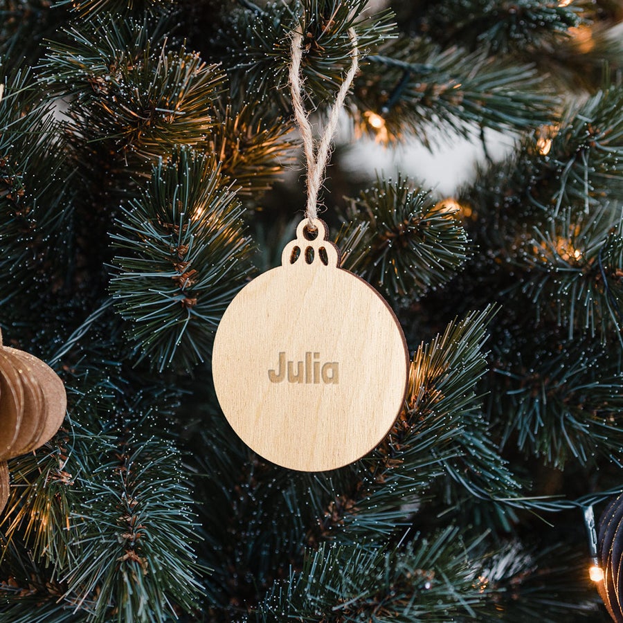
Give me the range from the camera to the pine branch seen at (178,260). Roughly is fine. 36 cm
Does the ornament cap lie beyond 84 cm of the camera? No
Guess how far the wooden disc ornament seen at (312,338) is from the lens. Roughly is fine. 36 cm
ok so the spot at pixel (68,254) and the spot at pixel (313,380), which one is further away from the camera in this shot The spot at pixel (68,254)
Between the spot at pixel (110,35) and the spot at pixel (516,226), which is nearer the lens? The spot at pixel (110,35)
